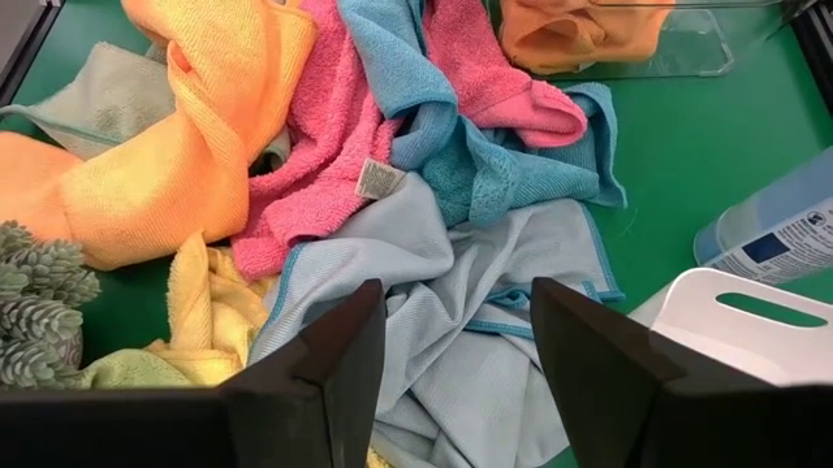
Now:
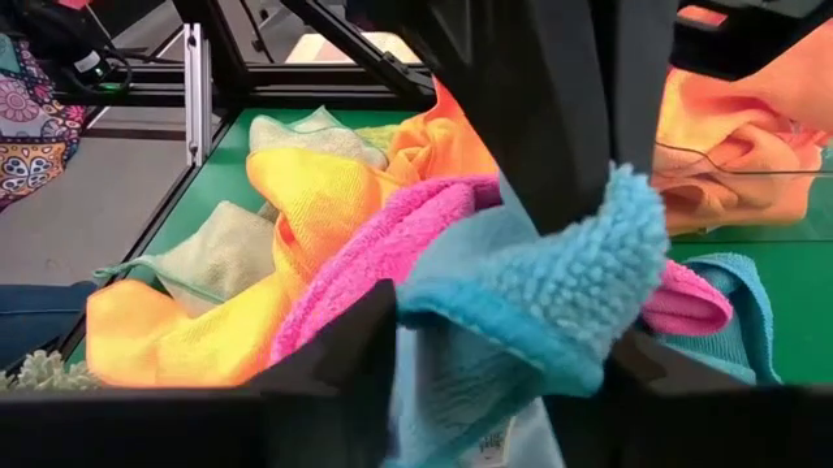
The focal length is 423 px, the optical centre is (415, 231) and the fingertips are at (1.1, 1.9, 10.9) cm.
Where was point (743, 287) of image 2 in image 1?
[599, 111]
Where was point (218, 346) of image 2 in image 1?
[124, 184]
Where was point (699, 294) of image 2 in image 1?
[563, 108]
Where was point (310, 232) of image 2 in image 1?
[206, 59]
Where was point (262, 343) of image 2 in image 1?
[173, 174]
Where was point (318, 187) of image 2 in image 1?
[209, 16]
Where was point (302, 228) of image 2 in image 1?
[198, 55]
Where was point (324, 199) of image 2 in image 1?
[218, 29]
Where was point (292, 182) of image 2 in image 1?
[180, 9]
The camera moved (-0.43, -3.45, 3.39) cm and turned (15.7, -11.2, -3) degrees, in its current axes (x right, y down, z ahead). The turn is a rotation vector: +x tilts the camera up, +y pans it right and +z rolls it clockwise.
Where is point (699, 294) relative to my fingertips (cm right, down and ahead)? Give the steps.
In image 1: (563, 108)
Lens distortion: small
Corrected for the turn = (563, 108) rotated by (-15.7, 11.2, 3) degrees = (660, 232)
Parallax in y = 232 - 294 = -62 px
Pixels from centre = 232 - 231 = 1 px
Depth = (focal length * move down - pixels from centre * move ahead) / parallax = (423 * (-3.45) - 1 * 3.39) / (-62) = (-1459.35 - 3.39) / (-62) = -1462.74 / (-62) = 23.6 cm
Right of the camera ≈ 16.1 cm
Down from the camera ≈ 3.5 cm
Offset = (right, down, depth) - fingertips = (16.1, 3.5, 23.6) - (1.1, 1.9, 10.9) = (15.0, 1.6, 12.7) cm
Would closing now pinch that exact spot? no
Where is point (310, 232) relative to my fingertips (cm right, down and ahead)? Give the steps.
In image 1: (206, 59)
Lens distortion: small
Corrected for the turn = (206, 59) rotated by (-15.7, 11.2, 3) degrees = (316, 183)
Parallax in y = 183 - 232 = -49 px
Pixels from centre = 183 - 231 = -48 px
Depth = (focal length * move down - pixels from centre * move ahead) / parallax = (423 * (-3.45) - (-48) * 3.39) / (-49) = (-1459.35 - (-162.72)) / (-49) = -1296.63 / (-49) = 26.5 cm
Right of the camera = (x - centre x) * depth / focal length = (310 - 415) * 26.5 / 423 = -6.6 cm
Down from the camera = (y - centre y) * depth / focal length = (232 - 231) * 26.5 / 423 = 0.1 cm
Offset = (right, down, depth) - fingertips = (-6.6, 0.1, 26.5) - (1.1, 1.9, 10.9) = (-7.7, -1.8, 15.6) cm
Would closing now pinch that exact spot? no
